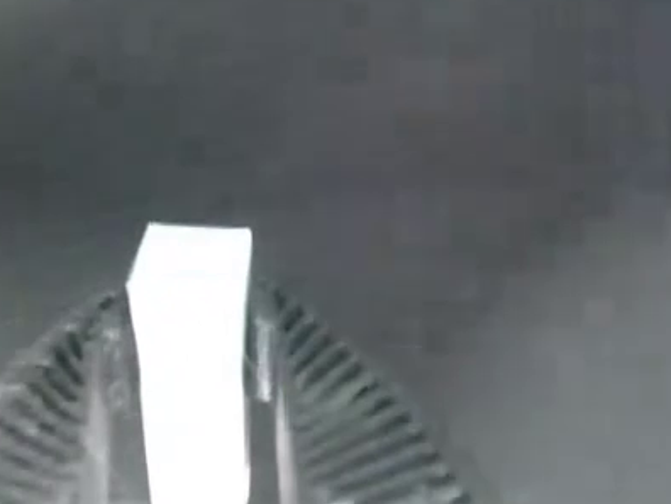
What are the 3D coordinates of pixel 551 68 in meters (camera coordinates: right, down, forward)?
(0.060, -0.051, 0.220)

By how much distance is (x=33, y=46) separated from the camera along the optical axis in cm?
17.2

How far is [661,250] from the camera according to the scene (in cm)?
24.7

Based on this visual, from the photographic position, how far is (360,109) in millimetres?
203

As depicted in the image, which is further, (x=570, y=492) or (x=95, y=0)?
(x=570, y=492)

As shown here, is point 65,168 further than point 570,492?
No

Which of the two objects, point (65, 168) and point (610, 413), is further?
point (610, 413)

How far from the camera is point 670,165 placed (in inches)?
9.50

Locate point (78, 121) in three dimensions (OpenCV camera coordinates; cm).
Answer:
(-6.2, -3.2, 18.0)

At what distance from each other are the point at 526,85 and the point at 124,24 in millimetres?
111

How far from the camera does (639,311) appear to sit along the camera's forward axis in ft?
0.818

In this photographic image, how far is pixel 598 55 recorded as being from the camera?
0.224m

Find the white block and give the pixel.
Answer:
[192, 387]

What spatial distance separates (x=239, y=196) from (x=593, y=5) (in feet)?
0.370

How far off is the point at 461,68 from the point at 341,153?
0.041 metres

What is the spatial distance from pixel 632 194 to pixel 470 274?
56 mm

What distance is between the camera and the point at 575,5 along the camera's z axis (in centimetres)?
21.8

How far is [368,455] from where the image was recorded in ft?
0.315
